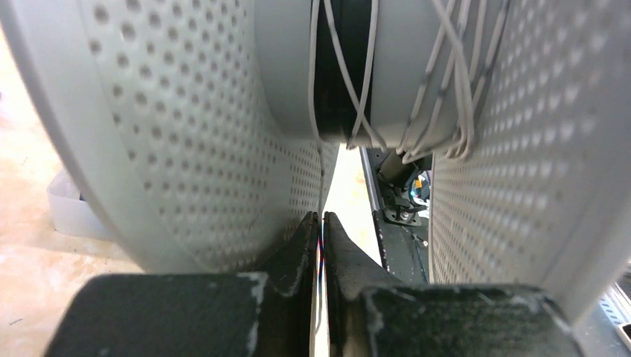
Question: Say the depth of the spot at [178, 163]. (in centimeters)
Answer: 6 centimeters

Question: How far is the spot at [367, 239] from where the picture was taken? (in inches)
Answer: 18 inches

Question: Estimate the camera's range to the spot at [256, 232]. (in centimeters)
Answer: 10 centimeters

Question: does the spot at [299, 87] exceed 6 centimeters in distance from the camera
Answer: yes

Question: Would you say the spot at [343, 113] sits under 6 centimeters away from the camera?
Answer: no

